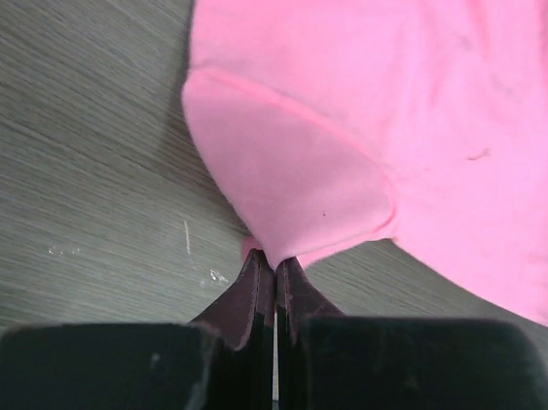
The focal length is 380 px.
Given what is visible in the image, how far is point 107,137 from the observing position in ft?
0.731

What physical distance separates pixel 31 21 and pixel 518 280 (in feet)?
1.588

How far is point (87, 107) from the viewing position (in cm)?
21.5

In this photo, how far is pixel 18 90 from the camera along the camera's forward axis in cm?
19.9

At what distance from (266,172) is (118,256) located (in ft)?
0.355

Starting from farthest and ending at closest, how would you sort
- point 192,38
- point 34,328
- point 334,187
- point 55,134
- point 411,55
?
point 411,55 → point 334,187 → point 192,38 → point 55,134 → point 34,328

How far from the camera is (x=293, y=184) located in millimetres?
261

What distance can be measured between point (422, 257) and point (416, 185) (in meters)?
0.072

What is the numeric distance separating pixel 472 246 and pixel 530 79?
6.83 inches

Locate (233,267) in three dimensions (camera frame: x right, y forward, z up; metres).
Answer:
(-0.030, 0.280, -0.046)

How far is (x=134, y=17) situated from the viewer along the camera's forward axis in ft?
0.706

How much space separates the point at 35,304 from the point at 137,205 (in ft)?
0.269

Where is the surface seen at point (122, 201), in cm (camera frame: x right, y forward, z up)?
(-9.2, 23.4, 0.2)

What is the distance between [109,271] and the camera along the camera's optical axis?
0.789ft

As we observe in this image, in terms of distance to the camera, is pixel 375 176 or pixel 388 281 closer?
pixel 375 176

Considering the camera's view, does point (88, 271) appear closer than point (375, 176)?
Yes

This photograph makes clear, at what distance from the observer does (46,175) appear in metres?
0.213

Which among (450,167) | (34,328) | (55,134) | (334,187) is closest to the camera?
(34,328)

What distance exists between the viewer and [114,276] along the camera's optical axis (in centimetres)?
24.2

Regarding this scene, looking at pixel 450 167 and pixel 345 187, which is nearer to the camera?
pixel 345 187

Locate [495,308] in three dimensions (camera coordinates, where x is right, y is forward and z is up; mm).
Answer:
(276, 462, -129)

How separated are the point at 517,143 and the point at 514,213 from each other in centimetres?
7.4

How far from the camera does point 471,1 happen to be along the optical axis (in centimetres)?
31.6
